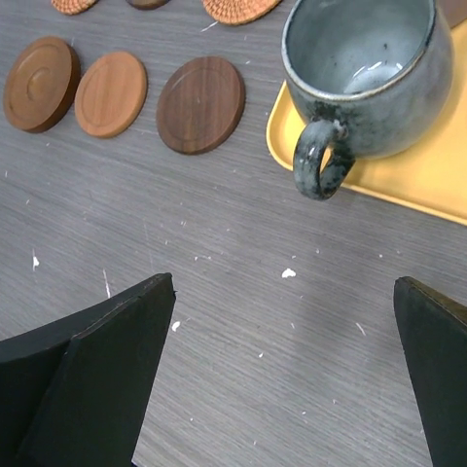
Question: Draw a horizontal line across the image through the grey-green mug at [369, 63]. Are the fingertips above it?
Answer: no

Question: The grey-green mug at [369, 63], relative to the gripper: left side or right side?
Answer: right

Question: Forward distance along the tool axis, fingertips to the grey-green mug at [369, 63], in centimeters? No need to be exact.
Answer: 18 centimeters

